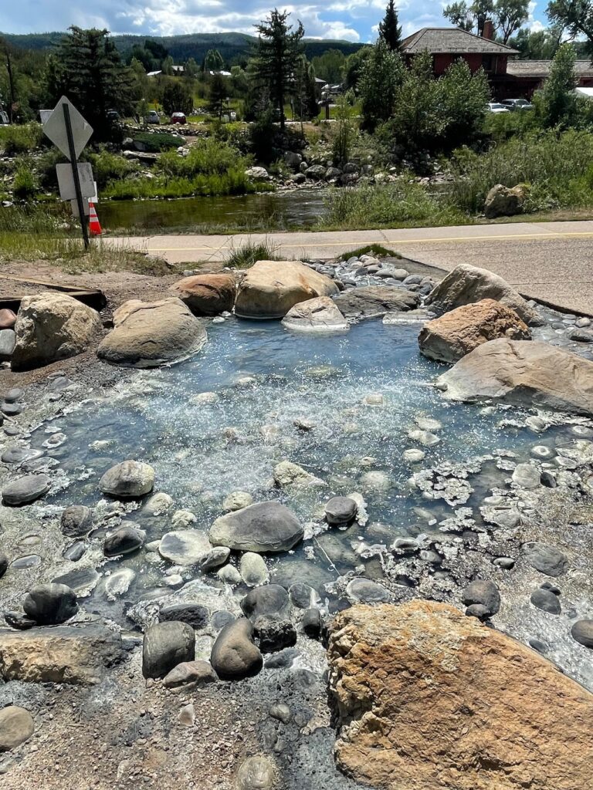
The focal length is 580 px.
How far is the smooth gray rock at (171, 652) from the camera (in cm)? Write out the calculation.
Edges: (162, 622), (162, 677)
True size ≈ 23.7 cm
Apparent size = 677 - 622 = 55 px
Depth = focal length * true size / apparent size = 580 * 23.7 / 55 = 249.9 cm
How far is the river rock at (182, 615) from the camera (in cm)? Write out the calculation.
Edges: (159, 610), (208, 620)
True size ≈ 23.7 cm
Apparent size = sqrt((208 - 159)^2 + (620 - 610)^2) = 50 px
Depth = focal length * true size / apparent size = 580 * 23.7 / 50 = 274.9 cm
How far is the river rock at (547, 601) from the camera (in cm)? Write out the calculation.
Edges: (530, 595), (561, 607)
True size ≈ 15.7 cm
Apparent size = sqrt((561 - 530)^2 + (607 - 595)^2) = 33 px
Depth = focal length * true size / apparent size = 580 * 15.7 / 33 = 275.9 cm
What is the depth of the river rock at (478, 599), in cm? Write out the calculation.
Edges: (480, 579), (480, 619)
True size ≈ 19.4 cm
Apparent size = 619 - 579 = 40 px
Depth = focal length * true size / apparent size = 580 * 19.4 / 40 = 281.3 cm
